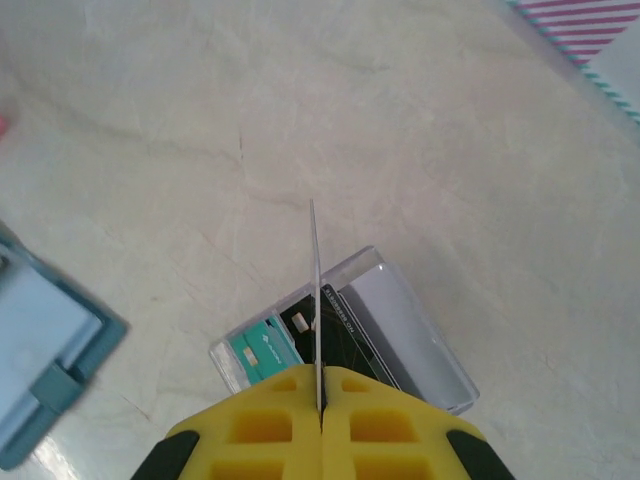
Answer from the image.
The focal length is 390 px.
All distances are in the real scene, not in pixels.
**From the point at 366,389, how far is the point at 331,415?**
0.012 metres

**Does the camera see the point at 153,432 from a shorter distance than the point at 508,277?
[a] Yes
[b] No**
a

**From the camera's point of view, is the point at 271,86 more than 0.7 metres away?
[a] Yes
[b] No**
b

**Ranking the point at 573,29 and the point at 192,176 by distance from the camera, which comes out farther?
[a] the point at 573,29
[b] the point at 192,176**
a

**The point at 331,415 is how far from the camera?
[a] 0.040 metres
[b] 0.113 metres
[c] 0.067 metres**
c

**how about the point at 366,389, is it farther than 0.1 metres from the camera
[a] Yes
[b] No**
b

